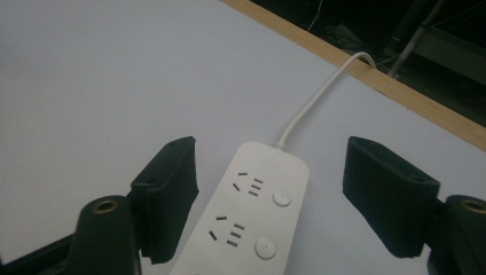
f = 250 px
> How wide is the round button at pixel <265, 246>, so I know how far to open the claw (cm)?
1.4 centimetres
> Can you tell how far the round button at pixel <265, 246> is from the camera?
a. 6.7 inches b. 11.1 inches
a. 6.7 inches
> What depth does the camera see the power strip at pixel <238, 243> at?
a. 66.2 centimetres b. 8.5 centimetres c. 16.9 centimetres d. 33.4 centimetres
c. 16.9 centimetres
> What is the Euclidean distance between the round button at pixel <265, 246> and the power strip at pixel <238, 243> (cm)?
1.8 centimetres
